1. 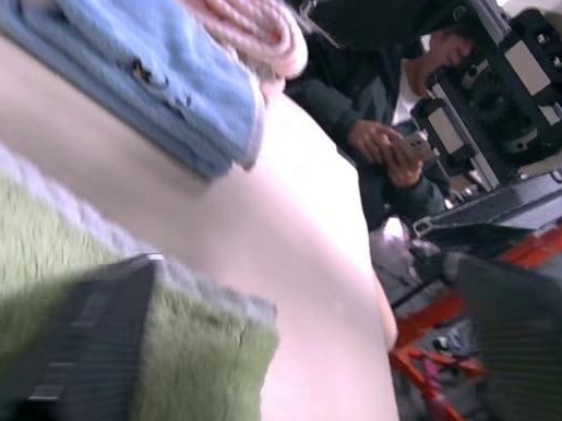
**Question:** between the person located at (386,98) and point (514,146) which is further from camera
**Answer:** person located at (386,98)

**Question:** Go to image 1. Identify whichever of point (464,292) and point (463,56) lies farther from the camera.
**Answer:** point (463,56)

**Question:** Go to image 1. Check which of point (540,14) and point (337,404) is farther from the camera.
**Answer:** point (337,404)

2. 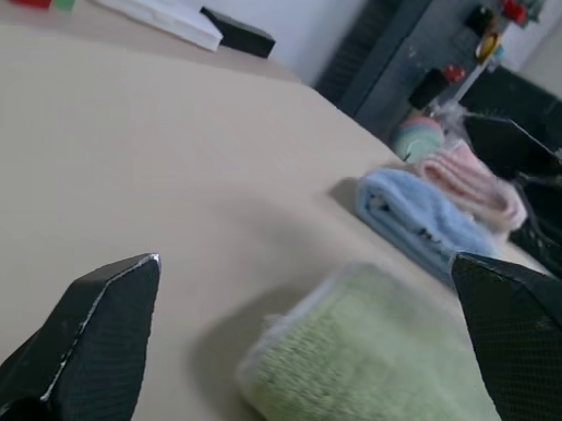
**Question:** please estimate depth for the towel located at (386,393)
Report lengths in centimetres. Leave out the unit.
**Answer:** 17.9

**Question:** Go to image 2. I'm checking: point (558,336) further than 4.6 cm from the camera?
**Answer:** Yes

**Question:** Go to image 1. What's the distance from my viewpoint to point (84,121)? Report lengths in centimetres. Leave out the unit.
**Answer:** 21.2

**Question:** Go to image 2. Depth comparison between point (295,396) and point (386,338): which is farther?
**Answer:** point (386,338)

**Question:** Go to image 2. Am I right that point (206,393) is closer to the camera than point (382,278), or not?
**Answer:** Yes

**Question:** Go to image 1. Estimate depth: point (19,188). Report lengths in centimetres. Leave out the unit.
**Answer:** 10.8

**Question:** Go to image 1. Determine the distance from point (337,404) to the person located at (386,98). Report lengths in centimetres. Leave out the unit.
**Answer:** 106.6

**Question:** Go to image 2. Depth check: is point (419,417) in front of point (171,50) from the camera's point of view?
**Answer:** Yes

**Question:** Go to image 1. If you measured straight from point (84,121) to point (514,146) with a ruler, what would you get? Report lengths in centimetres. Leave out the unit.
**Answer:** 19.5

